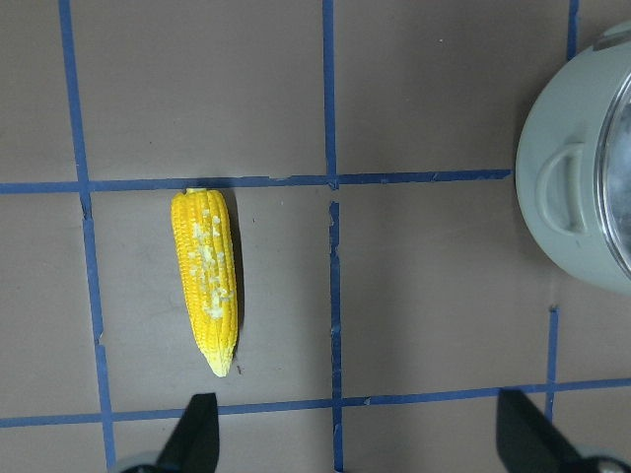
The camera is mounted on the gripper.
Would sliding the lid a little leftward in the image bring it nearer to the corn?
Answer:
yes
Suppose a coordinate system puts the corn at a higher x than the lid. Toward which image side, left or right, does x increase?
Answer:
left
